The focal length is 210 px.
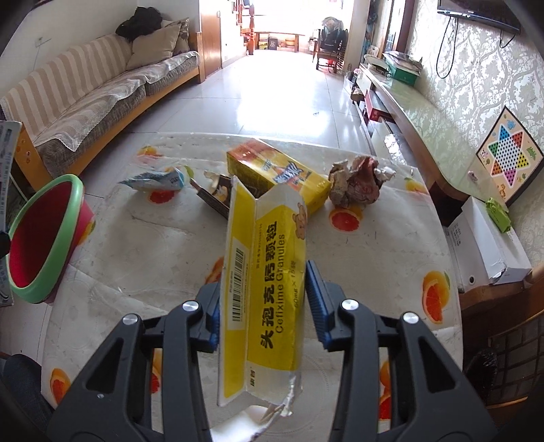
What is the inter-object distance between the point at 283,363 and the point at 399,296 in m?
0.179

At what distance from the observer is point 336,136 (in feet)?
3.976

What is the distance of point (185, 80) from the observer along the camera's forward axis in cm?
150.0

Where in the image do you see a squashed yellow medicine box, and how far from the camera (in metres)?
(265,272), 0.102 metres

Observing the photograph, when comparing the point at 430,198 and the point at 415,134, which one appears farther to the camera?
the point at 415,134

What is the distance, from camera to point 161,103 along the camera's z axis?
1.482 m

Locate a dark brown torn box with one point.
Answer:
[218,197]

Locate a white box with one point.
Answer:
(486, 245)

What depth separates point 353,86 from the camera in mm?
1604

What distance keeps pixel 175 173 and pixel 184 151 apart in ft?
0.329

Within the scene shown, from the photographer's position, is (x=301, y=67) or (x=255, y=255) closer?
(x=255, y=255)

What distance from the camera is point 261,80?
73.10 inches

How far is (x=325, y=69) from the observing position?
2.411m

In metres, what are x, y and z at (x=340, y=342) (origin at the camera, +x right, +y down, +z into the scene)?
(0.026, 0.048, 0.063)

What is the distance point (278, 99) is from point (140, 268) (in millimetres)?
1679

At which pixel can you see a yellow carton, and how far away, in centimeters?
(279, 173), 24.0 centimeters

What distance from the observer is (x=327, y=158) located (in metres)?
0.324

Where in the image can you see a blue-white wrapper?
(153, 180)

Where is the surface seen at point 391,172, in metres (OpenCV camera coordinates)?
(0.153, -0.051, 0.230)

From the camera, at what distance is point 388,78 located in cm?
108.0

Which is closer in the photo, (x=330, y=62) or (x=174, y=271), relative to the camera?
(x=174, y=271)

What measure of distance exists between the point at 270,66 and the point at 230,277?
2985mm

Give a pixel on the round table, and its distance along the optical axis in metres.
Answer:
(143,245), 0.211 metres
